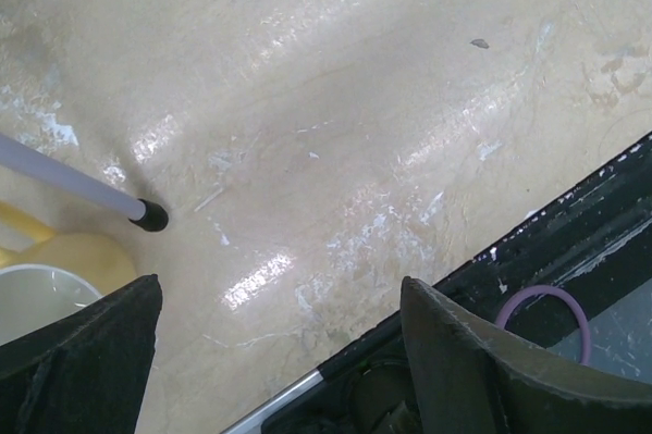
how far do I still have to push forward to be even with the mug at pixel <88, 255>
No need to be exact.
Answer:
9 cm
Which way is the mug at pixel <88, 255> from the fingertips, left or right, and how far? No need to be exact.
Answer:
12 cm to the left
